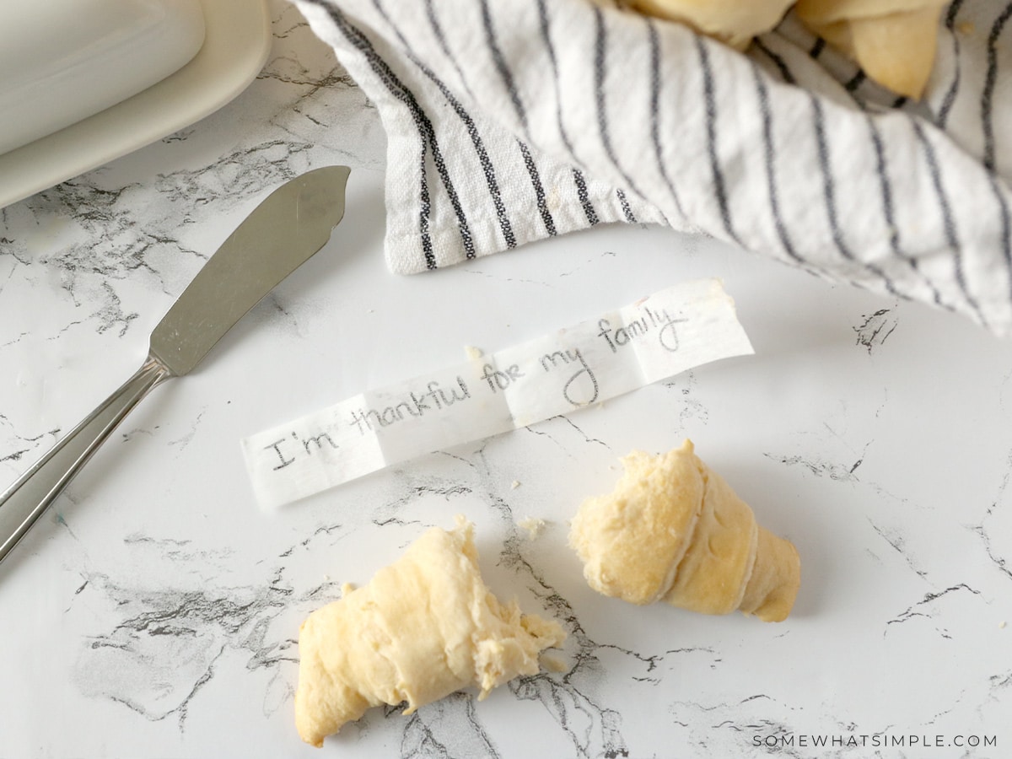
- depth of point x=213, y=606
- 11.8 in or so.
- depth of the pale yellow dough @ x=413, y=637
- 10.6 in or so.
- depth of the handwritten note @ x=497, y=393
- 11.9 in or so.
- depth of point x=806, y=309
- 11.9 in or so.
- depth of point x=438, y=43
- 9.1 in or so.
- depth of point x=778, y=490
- 11.8 in or so.
